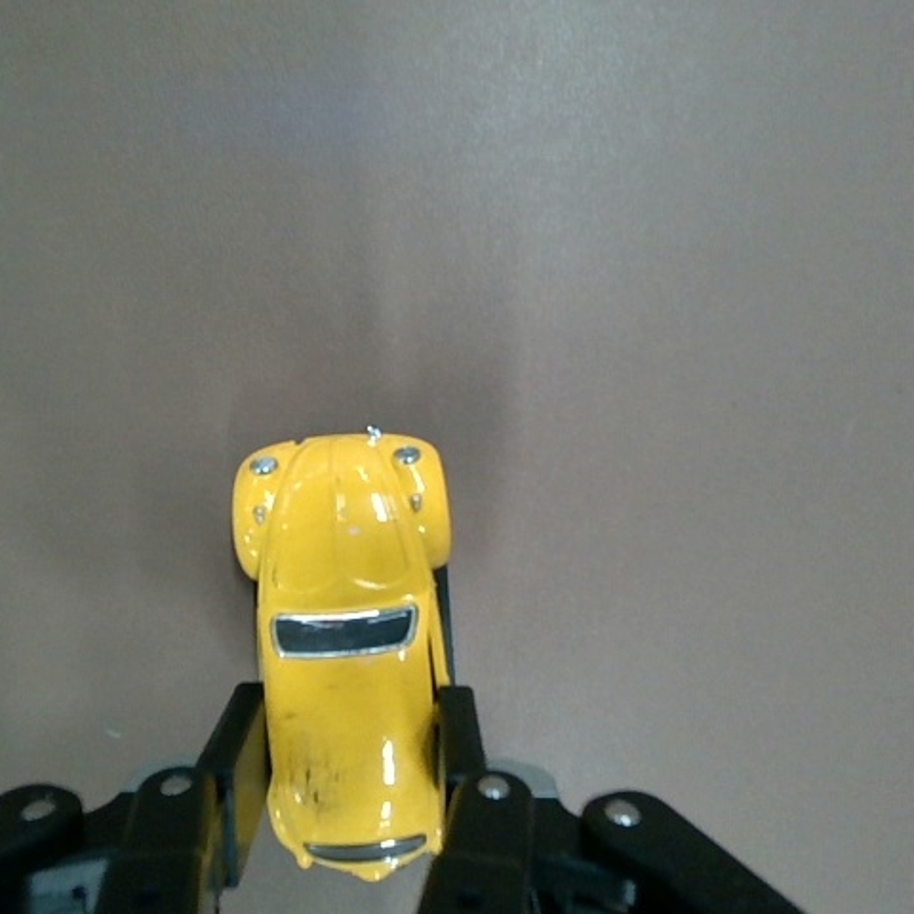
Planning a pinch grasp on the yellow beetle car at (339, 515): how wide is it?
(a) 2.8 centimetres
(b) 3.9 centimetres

b

